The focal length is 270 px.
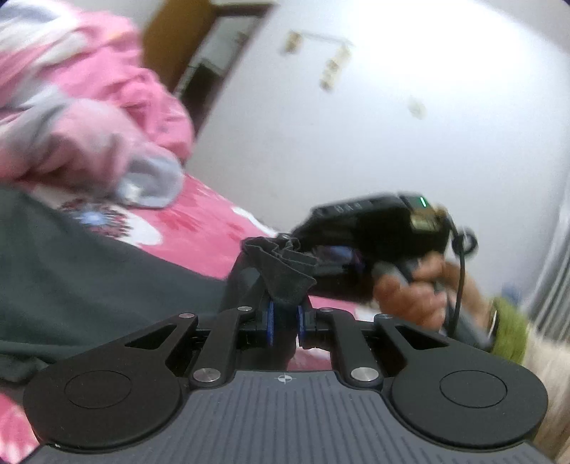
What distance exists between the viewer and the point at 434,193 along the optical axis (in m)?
1.294

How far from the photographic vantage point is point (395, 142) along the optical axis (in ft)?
4.480

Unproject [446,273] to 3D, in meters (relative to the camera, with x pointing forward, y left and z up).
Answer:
(0.232, -0.162, -0.037)

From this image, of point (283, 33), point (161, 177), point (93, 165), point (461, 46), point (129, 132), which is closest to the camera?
point (93, 165)

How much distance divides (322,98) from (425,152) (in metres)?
0.716

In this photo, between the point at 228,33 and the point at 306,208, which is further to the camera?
the point at 228,33

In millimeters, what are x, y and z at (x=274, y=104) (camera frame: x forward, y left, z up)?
(1667, 71, 894)

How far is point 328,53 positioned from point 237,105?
764mm

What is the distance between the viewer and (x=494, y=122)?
110.4 centimetres

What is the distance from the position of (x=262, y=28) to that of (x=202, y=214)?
196.7cm

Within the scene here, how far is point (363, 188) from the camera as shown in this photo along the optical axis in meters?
1.454

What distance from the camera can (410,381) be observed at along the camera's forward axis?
54 mm

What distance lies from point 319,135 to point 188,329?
63.77 inches

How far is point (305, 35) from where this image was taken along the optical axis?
1.548 m

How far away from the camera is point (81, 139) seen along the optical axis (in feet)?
0.911

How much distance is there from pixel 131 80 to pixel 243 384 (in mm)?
878

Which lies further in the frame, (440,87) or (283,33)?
(283,33)

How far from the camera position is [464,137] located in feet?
3.920

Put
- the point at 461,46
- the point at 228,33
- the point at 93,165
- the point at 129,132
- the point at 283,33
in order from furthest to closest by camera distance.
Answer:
the point at 228,33, the point at 283,33, the point at 461,46, the point at 129,132, the point at 93,165

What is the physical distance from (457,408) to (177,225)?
1.657 ft

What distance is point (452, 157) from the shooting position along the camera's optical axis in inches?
48.65

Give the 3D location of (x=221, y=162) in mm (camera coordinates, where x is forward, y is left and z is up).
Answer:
(1857, 464, 536)
